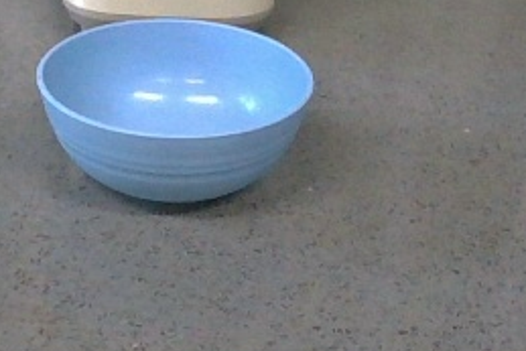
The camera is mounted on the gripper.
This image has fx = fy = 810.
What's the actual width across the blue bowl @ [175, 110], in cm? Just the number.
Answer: 11.6
